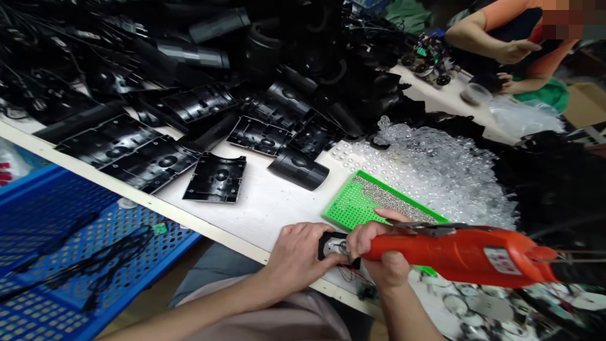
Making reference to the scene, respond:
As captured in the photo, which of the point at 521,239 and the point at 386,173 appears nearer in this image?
the point at 521,239

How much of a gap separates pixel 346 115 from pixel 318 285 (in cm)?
42.6

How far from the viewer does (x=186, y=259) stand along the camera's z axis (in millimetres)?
702

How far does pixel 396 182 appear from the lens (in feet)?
1.46

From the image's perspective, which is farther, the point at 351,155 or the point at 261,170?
the point at 351,155

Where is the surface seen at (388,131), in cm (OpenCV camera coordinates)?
(21.0, -12.6, 44.8)

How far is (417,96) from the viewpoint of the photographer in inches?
27.12

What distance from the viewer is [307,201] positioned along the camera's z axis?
0.37 meters

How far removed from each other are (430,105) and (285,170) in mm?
691

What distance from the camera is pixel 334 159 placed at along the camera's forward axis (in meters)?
0.42

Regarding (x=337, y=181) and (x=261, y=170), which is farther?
(x=337, y=181)

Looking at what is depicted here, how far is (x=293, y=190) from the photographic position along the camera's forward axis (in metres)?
0.38

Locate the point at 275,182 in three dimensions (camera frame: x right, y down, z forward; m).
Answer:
(-0.054, 0.031, 0.373)

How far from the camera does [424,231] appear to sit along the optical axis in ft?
0.51

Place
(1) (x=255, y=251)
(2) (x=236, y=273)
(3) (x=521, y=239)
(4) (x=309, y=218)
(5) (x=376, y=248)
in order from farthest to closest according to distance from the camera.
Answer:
(2) (x=236, y=273), (4) (x=309, y=218), (1) (x=255, y=251), (5) (x=376, y=248), (3) (x=521, y=239)

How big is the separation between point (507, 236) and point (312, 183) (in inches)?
10.88

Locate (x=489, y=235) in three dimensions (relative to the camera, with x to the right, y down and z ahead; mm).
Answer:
(120, 56, 117)

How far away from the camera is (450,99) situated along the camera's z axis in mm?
699

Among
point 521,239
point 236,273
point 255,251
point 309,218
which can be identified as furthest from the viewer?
point 236,273

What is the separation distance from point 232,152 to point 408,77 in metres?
0.75

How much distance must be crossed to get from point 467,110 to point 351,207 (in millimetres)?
762

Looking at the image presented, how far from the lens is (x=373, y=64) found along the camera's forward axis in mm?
480

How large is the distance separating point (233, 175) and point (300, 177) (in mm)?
124
